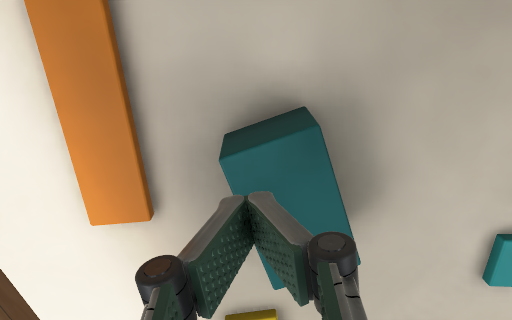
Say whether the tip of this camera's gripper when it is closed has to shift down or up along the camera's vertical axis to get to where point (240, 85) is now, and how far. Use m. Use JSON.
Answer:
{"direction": "up", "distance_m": 0.079}

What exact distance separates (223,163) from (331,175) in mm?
62

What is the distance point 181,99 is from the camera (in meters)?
0.229

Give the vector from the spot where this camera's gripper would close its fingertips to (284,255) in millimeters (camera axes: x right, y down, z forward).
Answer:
(13, 4, -35)

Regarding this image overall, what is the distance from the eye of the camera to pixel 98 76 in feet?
0.694

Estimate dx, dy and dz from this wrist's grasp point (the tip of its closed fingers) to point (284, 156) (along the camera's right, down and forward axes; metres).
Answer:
(0.019, -0.032, 0.036)

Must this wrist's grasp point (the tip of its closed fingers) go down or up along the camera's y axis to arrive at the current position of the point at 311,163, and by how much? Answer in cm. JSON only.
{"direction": "up", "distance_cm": 2.8}

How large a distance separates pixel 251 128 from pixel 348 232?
0.295 ft

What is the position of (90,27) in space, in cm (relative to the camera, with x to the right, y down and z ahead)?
(-9.7, -7.8, 20.1)

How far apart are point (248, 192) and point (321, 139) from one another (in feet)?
0.170

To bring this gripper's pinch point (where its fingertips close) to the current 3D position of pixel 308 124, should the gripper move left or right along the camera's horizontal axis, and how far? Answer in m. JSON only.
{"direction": "right", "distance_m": 0.032}

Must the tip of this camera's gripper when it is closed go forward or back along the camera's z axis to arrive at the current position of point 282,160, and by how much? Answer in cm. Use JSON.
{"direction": "forward", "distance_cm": 3.7}

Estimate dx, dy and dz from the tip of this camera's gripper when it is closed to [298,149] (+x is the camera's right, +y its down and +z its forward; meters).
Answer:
(0.026, -0.036, 0.035)

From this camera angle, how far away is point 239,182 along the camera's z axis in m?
0.197

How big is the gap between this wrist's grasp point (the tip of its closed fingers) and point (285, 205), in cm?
5.2

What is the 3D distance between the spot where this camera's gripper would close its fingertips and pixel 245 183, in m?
0.045

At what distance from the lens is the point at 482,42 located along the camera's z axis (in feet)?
0.723

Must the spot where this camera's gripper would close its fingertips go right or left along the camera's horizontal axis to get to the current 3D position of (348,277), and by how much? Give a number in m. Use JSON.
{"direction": "right", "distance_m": 0.032}

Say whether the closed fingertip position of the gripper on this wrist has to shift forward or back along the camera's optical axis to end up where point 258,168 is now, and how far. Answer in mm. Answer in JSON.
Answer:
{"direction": "forward", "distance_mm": 39}

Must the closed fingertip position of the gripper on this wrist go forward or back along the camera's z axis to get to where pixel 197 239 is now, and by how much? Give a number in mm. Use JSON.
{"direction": "back", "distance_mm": 27}
